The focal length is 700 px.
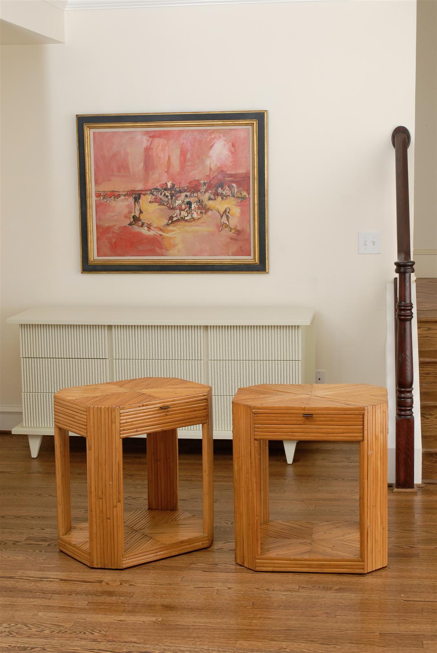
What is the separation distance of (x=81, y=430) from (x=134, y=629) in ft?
2.29

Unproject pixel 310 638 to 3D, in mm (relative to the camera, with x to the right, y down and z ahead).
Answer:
(267, 904, 2031)

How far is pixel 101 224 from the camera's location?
4180 millimetres

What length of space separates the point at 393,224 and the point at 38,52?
7.54ft

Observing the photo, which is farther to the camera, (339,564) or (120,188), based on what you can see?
(120,188)

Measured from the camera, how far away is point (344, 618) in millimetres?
2135

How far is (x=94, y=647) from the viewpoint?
201 cm

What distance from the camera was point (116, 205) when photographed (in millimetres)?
4160

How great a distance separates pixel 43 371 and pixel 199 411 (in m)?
1.52

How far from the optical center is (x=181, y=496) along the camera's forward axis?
3.20 metres

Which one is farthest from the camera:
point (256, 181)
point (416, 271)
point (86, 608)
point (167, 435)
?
point (416, 271)

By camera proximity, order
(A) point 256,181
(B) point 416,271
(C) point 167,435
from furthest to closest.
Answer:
(B) point 416,271 → (A) point 256,181 → (C) point 167,435

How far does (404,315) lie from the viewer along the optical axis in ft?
10.8

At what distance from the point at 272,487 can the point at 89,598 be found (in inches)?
48.5

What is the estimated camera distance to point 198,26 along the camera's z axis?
3971mm

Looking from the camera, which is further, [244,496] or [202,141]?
[202,141]

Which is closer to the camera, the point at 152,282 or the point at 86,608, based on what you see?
the point at 86,608

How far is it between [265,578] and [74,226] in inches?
99.9

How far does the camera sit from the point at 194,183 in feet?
13.4

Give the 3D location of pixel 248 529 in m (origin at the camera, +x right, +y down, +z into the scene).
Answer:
(0.11, 0.71, 2.45)

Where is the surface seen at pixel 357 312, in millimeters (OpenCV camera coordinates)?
(808, -84, 4074)

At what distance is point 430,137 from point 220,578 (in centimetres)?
500

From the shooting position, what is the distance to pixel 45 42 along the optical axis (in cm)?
405
